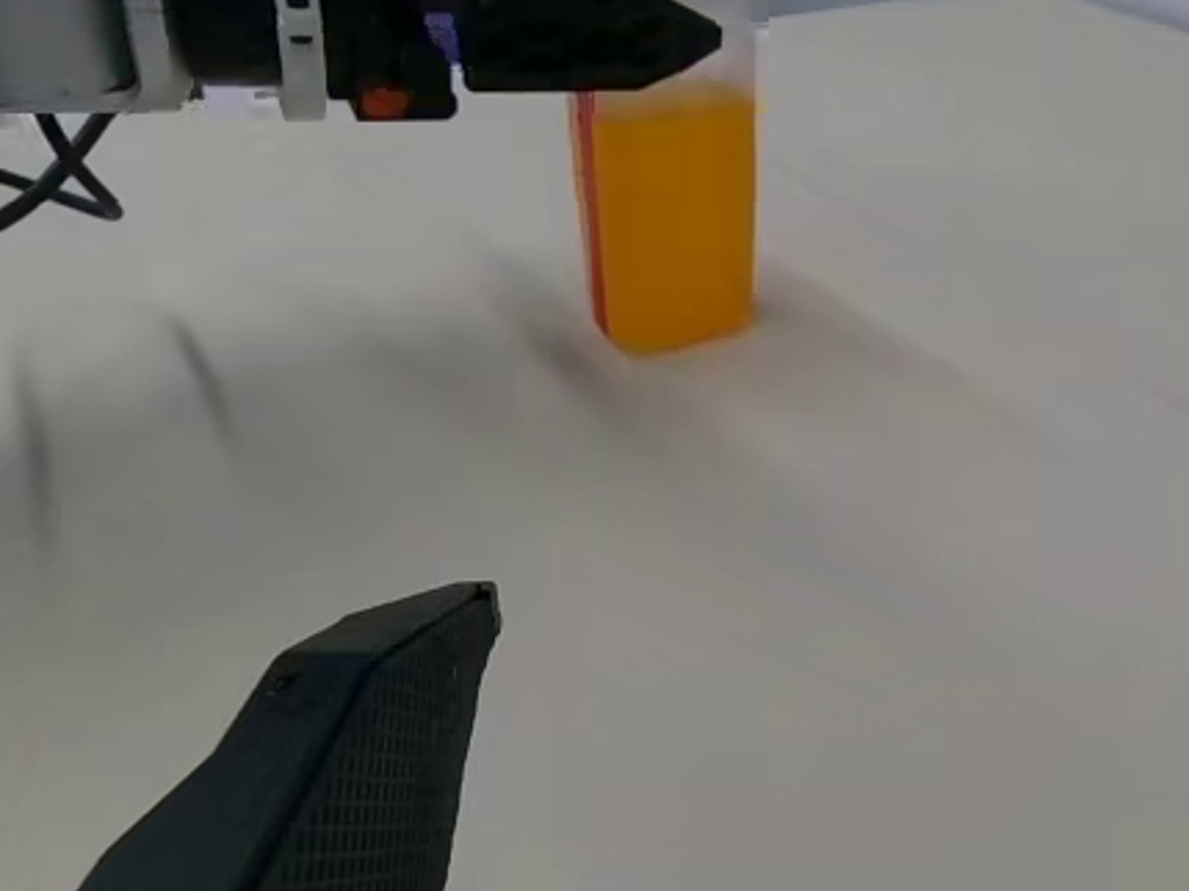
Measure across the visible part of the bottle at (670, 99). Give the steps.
True size ~ 5.9 cm
Opposite edges: (572, 102), (754, 97)
Size in the image = sqrt((754 - 572)**2 + (102 - 97)**2) = 182 px
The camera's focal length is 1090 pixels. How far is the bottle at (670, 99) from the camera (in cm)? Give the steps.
Depth = focal length * true size / size in the image = 1090 * 5.9 / 182 = 35.3 cm
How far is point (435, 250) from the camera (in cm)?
46.6
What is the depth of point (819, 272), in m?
0.45
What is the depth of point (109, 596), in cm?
30.1
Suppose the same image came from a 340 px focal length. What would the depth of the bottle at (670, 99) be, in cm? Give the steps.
Depth = focal length * true size / size in the image = 340 * 5.9 / 182 = 11.0 cm
